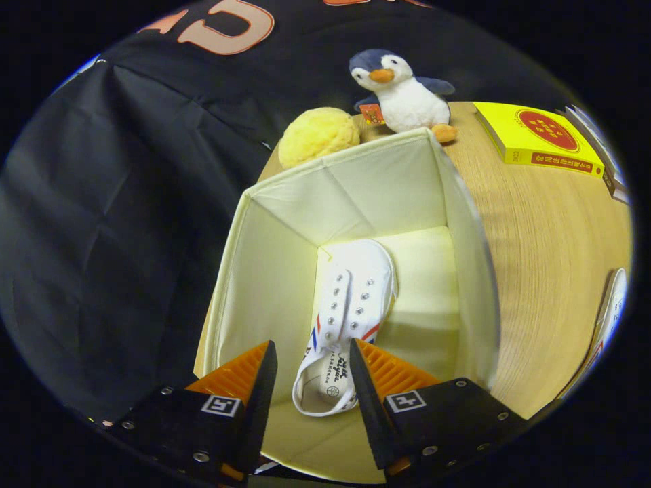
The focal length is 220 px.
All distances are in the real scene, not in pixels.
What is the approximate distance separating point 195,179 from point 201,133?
25.2 cm

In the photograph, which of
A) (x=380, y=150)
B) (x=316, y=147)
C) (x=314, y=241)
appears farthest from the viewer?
(x=316, y=147)

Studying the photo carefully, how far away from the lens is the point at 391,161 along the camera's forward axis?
190 millimetres

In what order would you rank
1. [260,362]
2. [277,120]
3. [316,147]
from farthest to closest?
[277,120] → [316,147] → [260,362]

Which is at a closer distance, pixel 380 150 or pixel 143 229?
pixel 380 150

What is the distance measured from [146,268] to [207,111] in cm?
81.4

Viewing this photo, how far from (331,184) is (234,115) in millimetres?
918

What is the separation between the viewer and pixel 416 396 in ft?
0.205

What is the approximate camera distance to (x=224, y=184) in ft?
3.015

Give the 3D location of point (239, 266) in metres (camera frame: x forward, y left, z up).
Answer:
(0.217, 0.089, -0.026)

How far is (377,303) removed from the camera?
0.225 m

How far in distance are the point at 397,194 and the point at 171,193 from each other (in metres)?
0.913

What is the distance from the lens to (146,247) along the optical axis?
658 millimetres

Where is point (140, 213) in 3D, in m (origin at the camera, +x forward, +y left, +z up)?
(0.637, 0.710, 0.146)

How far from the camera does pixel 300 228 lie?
0.983 feet

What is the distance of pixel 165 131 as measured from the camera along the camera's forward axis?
65.9 cm

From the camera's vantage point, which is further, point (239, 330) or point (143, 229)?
point (143, 229)

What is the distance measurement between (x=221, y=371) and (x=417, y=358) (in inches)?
8.39

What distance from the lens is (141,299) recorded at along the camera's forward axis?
0.608 meters

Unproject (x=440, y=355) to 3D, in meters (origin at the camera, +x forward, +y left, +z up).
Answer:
(0.197, -0.133, -0.141)

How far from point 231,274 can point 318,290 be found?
0.461ft

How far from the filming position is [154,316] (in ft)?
2.099

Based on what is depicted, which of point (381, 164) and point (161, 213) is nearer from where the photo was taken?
point (381, 164)
